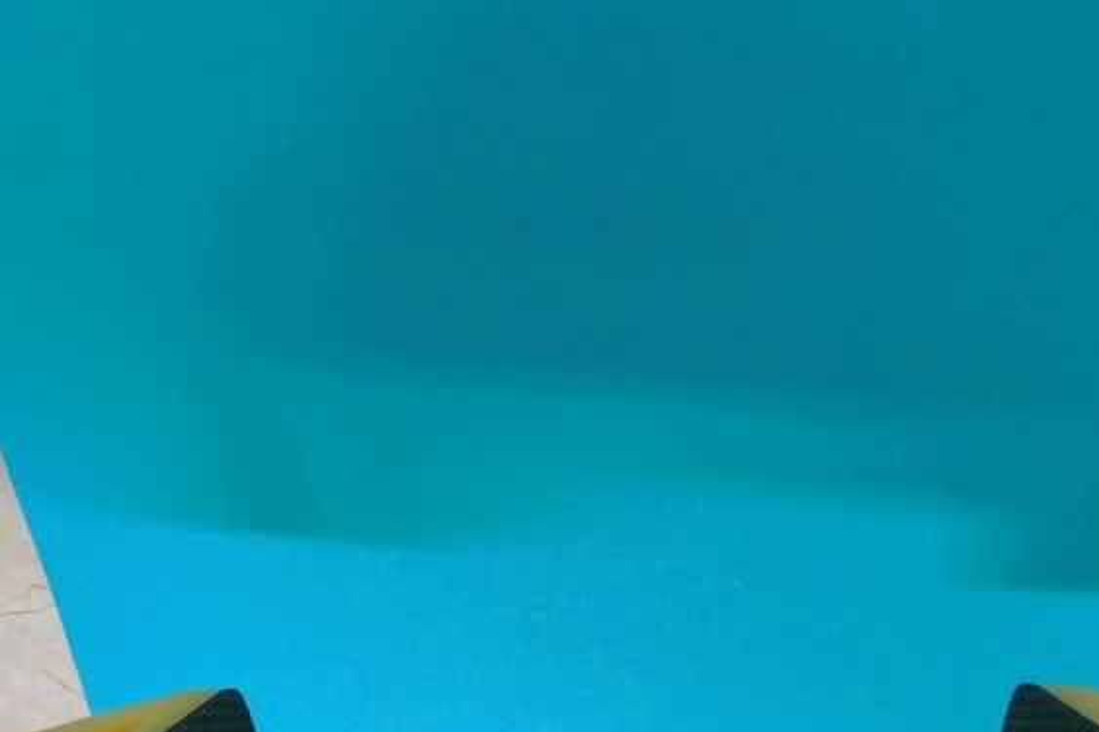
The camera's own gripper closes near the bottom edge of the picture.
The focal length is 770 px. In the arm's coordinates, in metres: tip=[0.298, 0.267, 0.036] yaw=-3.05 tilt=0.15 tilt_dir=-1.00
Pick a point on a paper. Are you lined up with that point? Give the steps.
Paper: pixel (625, 455)
Where the gripper would land: (637, 617)
Error right in the picture ≈ -0.002 m
Error up in the picture ≈ 0.026 m
Picture right, in the arm's axes = (cos(yaw), sin(yaw)) = (cos(-3.05), sin(-3.05)) = (-0.996, -0.091)
Picture up, in the arm's axes = (-sin(yaw), cos(yaw)) = (0.091, -0.996)
Move = error right × picture right + error up × picture up = -0.002 × (-0.996, -0.091) + 0.026 × (0.091, -0.996) = (0.004, -0.026) m
New position = tip + move = (0.298, 0.267) + (0.004, -0.026) = (0.302, 0.241) m
Length of the move = √(0.004² + (-0.026)²) = 0.026 m
Lined up (within 0.02 m)? 0.026 ≥ 0.02, so no
